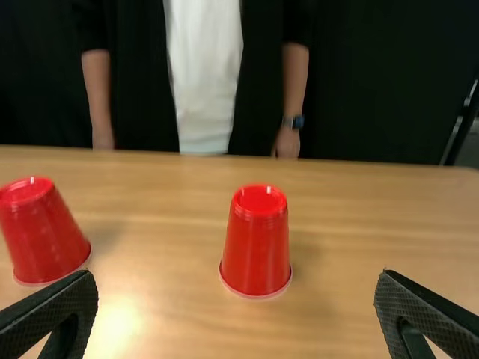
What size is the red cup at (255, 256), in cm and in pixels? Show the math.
Physical span ≈ 13.2 cm
Edge pixels: (255, 185), (255, 297)
Apparent span = 297 - 185 = 112 px
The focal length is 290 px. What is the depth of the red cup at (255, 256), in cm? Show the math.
Depth = focal length * physical span / apparent span = 290 * 13.2 / 112 = 34.2 cm
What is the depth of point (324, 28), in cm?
74.3
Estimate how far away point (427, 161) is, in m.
0.959
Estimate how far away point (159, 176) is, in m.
0.587
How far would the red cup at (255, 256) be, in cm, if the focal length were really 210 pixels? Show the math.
Depth = focal length * physical span / apparent span = 210 * 13.2 / 112 = 24.8 cm
